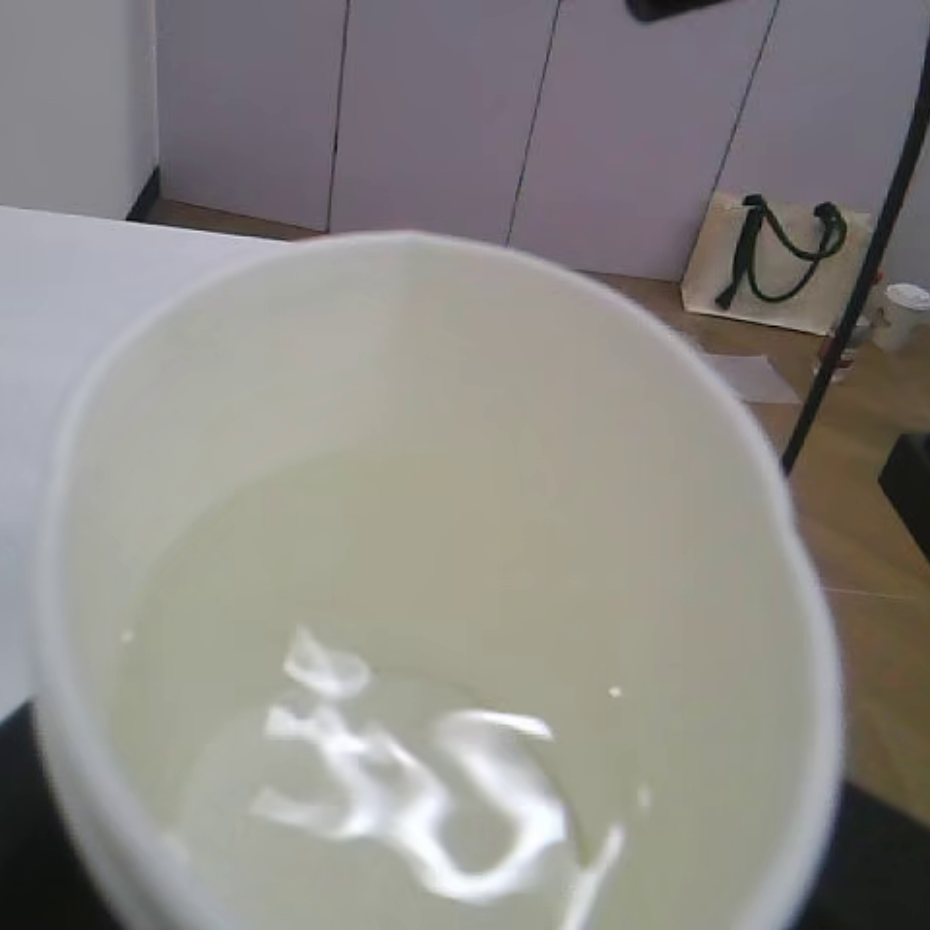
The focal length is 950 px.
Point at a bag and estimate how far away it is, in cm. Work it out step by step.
Position in the image: (777, 266)
Edge pixels: (765, 322), (786, 204)
Apparent size = sqrt((786 - 765)^2 + (322 - 204)^2) = 120 px
Physical size: about 26.4 cm
Distance from the camera = focal length * physical size / apparent size = 950 * 26.4 / 120 = 209.0 cm
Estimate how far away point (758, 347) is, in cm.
206.1
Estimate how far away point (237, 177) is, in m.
2.063
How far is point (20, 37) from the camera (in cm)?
125.0
